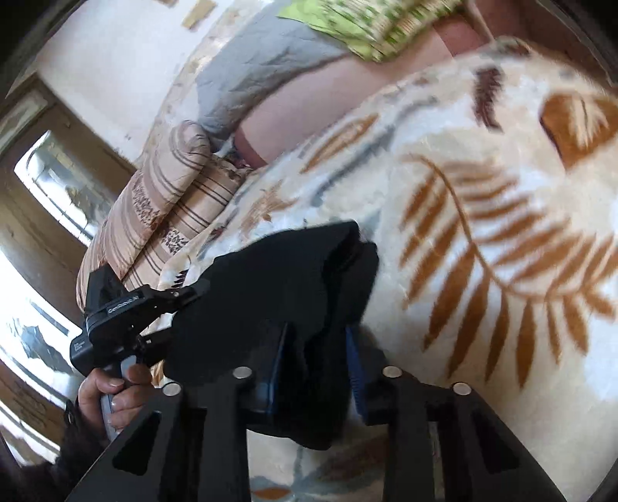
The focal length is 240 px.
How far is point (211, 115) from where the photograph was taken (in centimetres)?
59.8

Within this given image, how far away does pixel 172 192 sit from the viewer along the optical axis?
49.5 cm

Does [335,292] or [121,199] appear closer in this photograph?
[335,292]

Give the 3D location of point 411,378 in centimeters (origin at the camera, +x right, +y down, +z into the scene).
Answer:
(3.4, 3.9, 7.3)

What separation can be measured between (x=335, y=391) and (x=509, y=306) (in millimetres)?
95

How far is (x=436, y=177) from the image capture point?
0.136 metres

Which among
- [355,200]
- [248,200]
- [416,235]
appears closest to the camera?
[416,235]

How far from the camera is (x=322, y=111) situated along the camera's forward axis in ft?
1.695

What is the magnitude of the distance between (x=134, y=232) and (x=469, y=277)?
703 mm

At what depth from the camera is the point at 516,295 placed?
0.082 m

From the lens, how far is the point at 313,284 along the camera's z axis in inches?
5.55

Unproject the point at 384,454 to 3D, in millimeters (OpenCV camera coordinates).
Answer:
(32, 88, 83)

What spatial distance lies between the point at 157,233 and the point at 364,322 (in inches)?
25.88

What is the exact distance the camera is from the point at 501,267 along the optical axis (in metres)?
0.095

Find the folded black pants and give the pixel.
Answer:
[278, 293]

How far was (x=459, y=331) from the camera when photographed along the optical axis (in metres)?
0.094

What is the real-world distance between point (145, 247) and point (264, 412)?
696 mm

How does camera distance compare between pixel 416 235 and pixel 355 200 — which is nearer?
pixel 416 235
